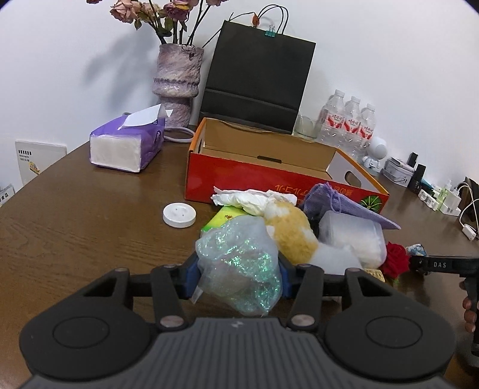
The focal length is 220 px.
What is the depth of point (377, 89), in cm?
58.2
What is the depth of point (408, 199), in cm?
56.5
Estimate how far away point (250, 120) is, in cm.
56.0
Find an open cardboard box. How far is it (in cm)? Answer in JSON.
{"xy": [269, 176], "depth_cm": 28.2}
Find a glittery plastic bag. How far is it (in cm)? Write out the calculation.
Location: (239, 263)
Endpoints: (197, 261), (279, 267)
Size in pixels = √((279 − 197)² + (267 − 261)²) = 82 px
True size ≈ 4.5 cm
Distance = focal length × true size / size in pixels = 220 × 4.5 / 82 = 12.1 cm
